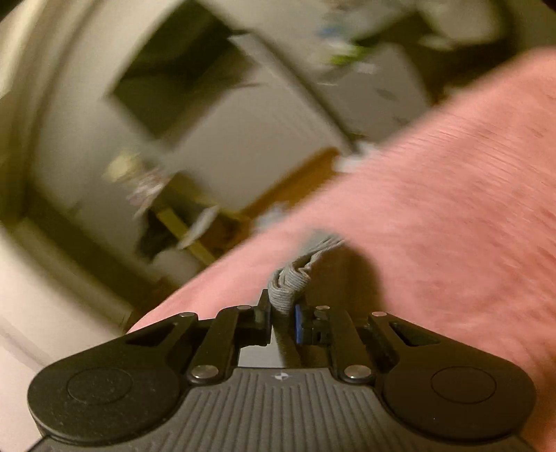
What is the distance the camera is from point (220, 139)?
6.534 feet

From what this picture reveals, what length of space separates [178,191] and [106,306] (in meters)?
1.932

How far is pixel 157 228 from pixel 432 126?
87.86 inches

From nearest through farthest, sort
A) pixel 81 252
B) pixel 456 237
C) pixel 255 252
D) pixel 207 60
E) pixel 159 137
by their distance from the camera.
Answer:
pixel 456 237 → pixel 255 252 → pixel 207 60 → pixel 159 137 → pixel 81 252

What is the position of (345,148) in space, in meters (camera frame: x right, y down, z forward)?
(0.423, -0.539, 1.615)

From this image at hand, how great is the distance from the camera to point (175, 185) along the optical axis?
208.7cm

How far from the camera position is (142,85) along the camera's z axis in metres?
1.562

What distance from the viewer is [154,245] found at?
6.853 feet

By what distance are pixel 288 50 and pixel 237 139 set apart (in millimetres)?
826

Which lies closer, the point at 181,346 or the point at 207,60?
the point at 181,346

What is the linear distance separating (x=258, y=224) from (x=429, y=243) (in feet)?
6.011

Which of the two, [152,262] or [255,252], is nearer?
[255,252]

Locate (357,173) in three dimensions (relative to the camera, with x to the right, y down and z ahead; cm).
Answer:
(13.1, -9.8, 42.4)

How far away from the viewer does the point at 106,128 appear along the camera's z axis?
5.780ft

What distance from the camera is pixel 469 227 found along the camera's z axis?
0.209 meters

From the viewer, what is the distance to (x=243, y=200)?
2.323m

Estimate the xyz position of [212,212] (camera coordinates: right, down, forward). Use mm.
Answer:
(-577, -148, 2103)

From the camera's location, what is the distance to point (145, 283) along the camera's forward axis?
293.4cm

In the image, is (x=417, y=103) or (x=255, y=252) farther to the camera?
(x=417, y=103)

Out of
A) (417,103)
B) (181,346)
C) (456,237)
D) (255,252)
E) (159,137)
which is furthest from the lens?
(159,137)

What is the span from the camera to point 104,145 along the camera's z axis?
186.2 cm

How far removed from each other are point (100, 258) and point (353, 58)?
328.3 centimetres

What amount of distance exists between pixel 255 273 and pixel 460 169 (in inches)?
14.30
